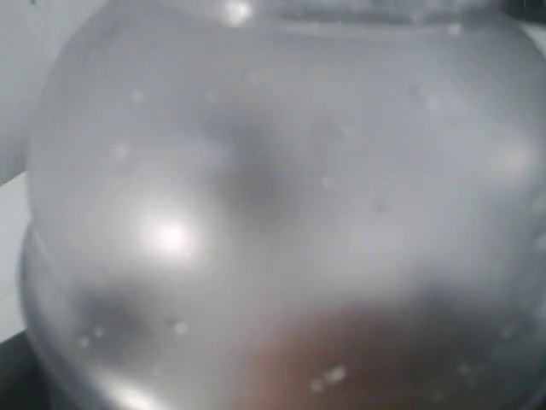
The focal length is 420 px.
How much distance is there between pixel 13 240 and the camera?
48.4 centimetres

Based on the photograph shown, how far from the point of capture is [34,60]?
1.767ft

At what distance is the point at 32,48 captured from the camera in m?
0.532

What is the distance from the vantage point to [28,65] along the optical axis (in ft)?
1.761

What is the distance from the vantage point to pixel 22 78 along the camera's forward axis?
1.769ft

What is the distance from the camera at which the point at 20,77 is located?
0.538m
